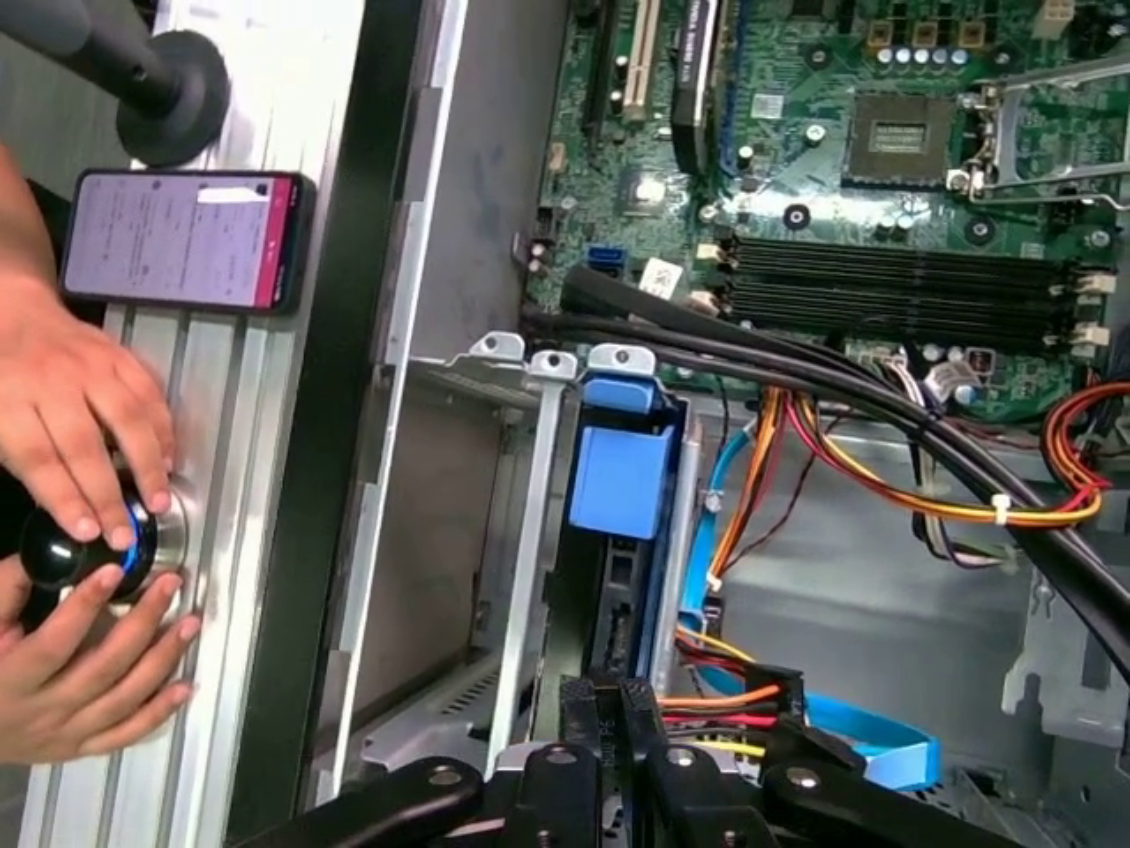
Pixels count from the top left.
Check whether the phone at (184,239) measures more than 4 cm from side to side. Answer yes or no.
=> yes
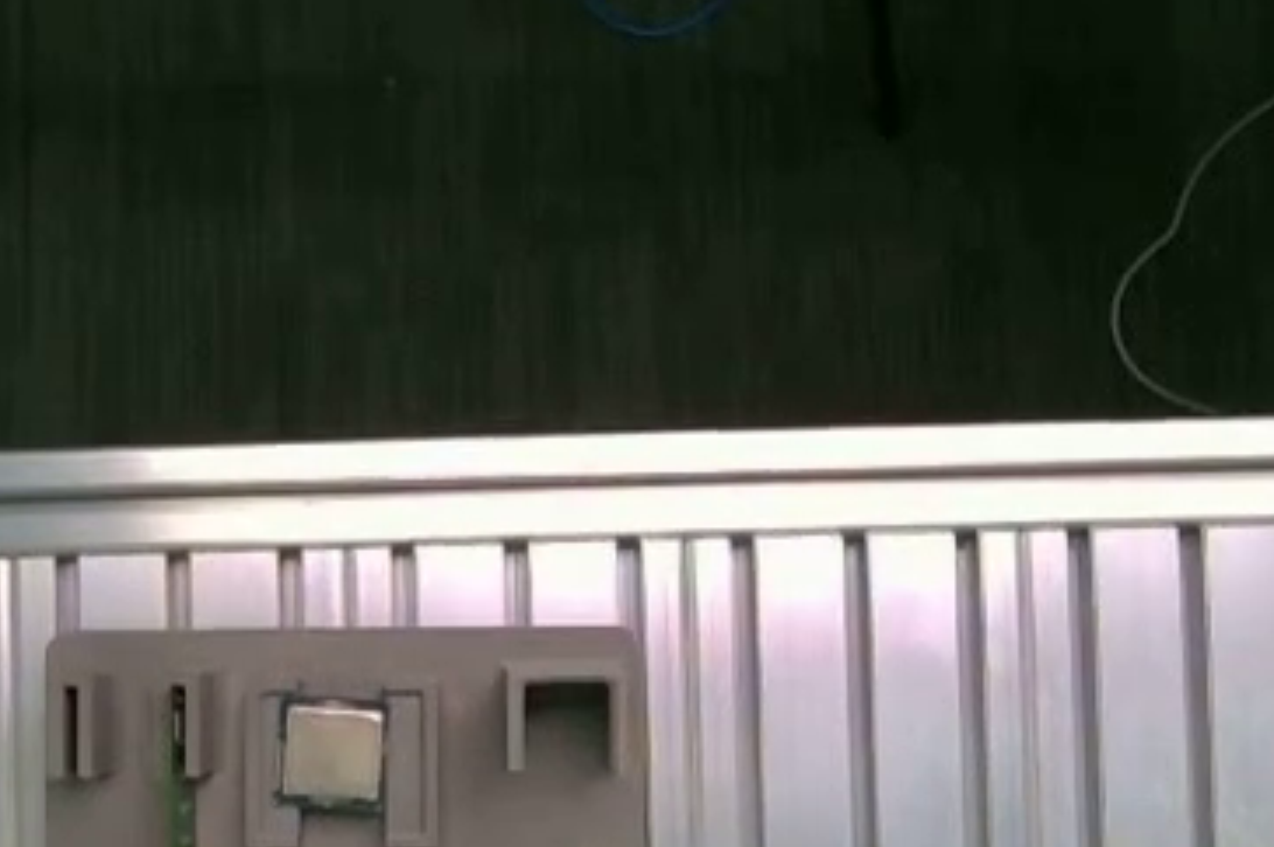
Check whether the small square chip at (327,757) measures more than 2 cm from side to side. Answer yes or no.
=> yes
